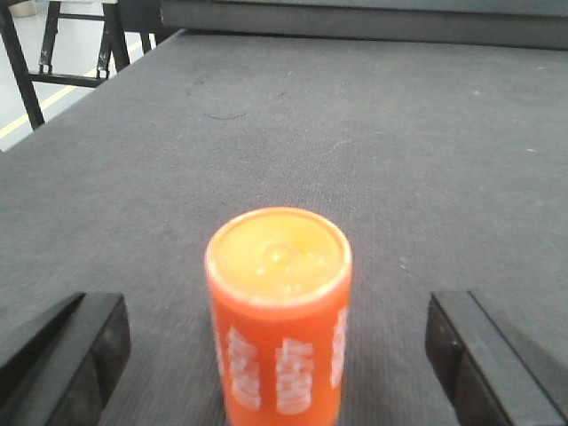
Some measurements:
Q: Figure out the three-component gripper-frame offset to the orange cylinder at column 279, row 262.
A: 1 mm to the right; 5 mm up; 14 mm forward
